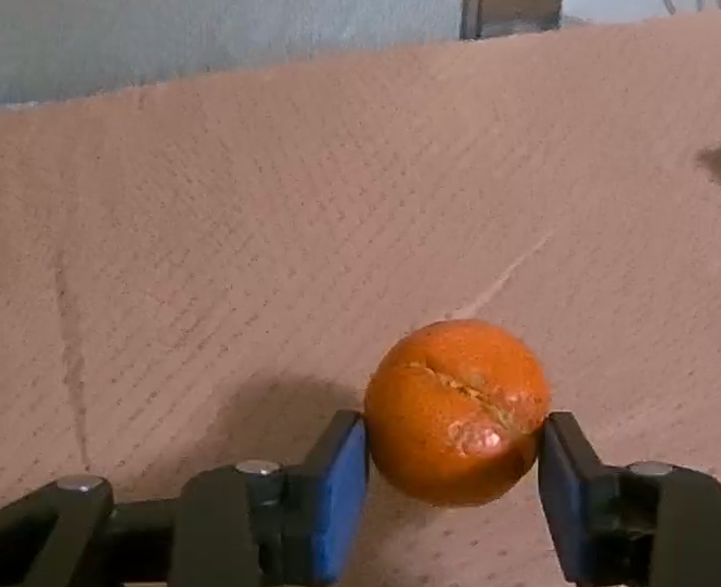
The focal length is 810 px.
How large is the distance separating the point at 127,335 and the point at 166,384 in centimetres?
2.5

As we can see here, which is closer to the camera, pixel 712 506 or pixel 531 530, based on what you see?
pixel 712 506

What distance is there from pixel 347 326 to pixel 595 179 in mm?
118

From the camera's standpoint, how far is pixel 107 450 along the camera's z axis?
21.2cm

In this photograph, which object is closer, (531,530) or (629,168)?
(531,530)

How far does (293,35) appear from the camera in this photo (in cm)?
43.1

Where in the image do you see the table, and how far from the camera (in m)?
(130, 256), 0.271 m

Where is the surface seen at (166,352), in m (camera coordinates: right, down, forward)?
(-0.058, 0.018, 0.239)

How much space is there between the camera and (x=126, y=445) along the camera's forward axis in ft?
0.700

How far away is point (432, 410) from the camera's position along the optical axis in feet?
0.471

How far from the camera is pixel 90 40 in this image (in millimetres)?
403

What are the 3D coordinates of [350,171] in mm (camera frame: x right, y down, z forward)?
(-4, -46, 303)

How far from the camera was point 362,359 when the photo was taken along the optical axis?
235mm

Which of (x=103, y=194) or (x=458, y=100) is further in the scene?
(x=458, y=100)

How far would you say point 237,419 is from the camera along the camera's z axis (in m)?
0.220

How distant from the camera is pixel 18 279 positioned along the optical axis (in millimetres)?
263

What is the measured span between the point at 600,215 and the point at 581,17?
0.307 meters

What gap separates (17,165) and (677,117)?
0.283 meters
